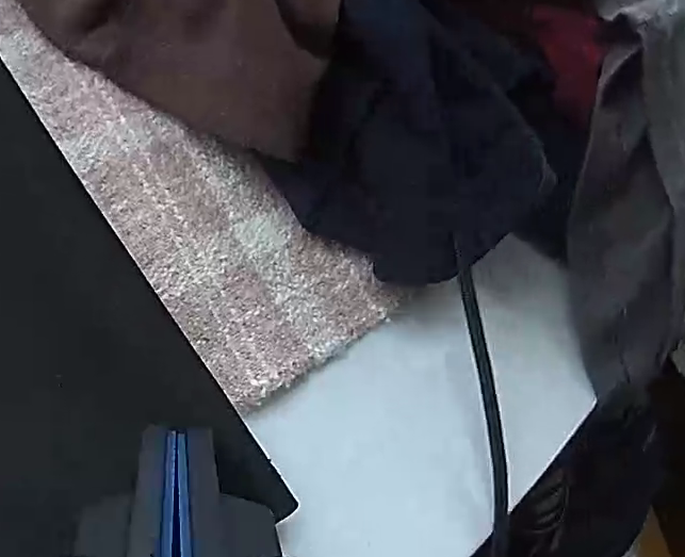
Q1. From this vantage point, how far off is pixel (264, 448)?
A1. 165 millimetres

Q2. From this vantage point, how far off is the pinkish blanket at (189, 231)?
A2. 177 millimetres

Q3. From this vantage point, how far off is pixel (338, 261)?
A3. 201 millimetres

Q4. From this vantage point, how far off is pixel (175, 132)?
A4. 188 millimetres

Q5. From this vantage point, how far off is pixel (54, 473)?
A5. 129 millimetres

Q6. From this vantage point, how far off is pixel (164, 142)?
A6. 184 millimetres

